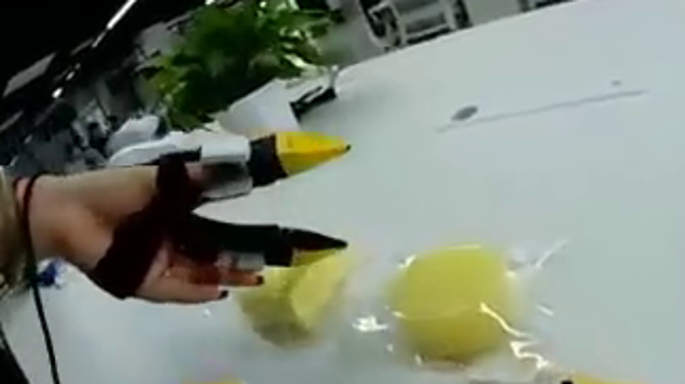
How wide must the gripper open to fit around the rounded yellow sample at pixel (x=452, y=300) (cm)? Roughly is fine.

about 7 centimetres

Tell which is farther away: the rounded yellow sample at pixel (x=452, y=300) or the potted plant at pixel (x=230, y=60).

the potted plant

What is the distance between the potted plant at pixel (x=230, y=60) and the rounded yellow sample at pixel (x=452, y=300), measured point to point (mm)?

about 659 millimetres

